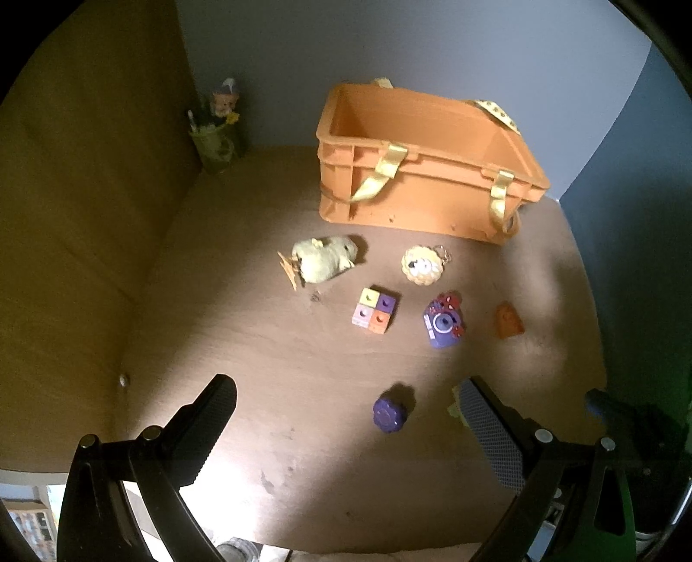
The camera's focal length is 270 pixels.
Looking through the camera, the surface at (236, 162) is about 41.8 centimetres away.
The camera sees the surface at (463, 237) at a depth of 36.7 centimetres.
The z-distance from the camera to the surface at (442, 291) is 33.0 centimetres.
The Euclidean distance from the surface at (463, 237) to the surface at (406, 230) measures 9.0 centimetres.
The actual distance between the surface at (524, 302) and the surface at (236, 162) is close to 53.9 centimetres.
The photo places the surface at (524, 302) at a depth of 33.0 centimetres.
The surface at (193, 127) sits 31.2 centimetres from the camera.
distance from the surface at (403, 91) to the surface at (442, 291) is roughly 30.8 centimetres
